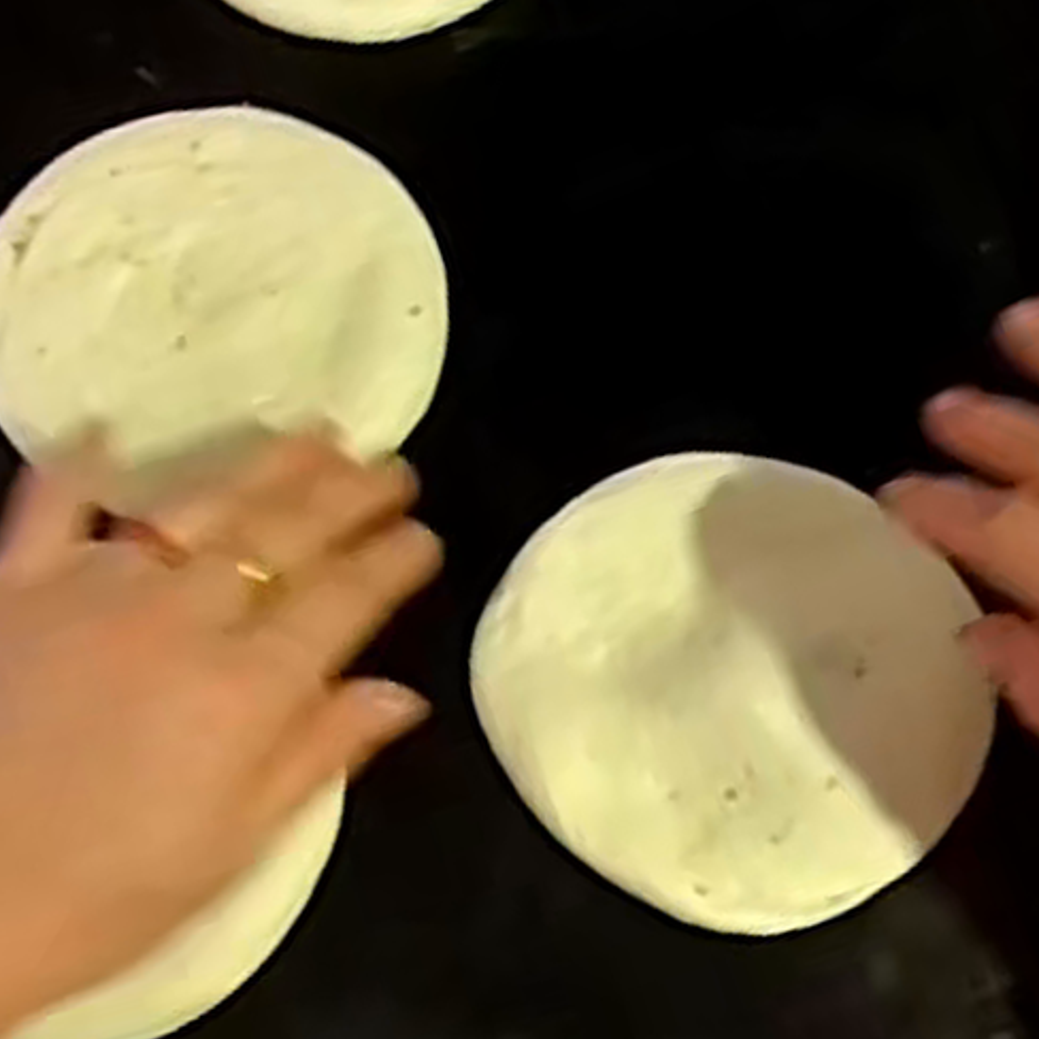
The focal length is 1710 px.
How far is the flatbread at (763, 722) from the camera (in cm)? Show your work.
Edges: (471, 699), (996, 702)
True size ≈ 13.7 cm
Apparent size = √((996 - 471)² + (702 - 699)²) = 525 px
Distance = focal length · true size / apparent size = 1710 · 13.7 / 525 = 44.6 cm
